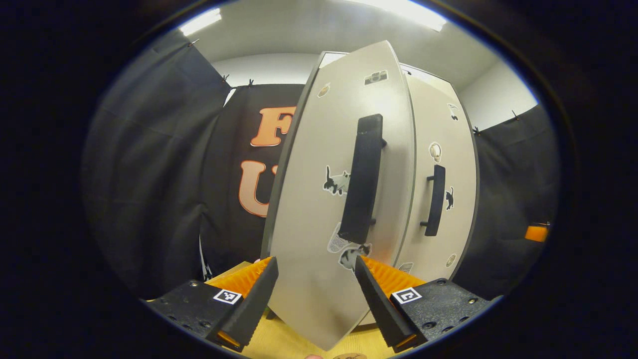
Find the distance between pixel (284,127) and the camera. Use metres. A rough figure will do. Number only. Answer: 0.86
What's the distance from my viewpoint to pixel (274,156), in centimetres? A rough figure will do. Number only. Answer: 84
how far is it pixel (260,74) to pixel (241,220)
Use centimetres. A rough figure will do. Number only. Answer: 128
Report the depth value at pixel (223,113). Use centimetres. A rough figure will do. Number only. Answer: 87
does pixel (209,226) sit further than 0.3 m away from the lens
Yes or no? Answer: Yes.
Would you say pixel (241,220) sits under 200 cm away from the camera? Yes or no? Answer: Yes.
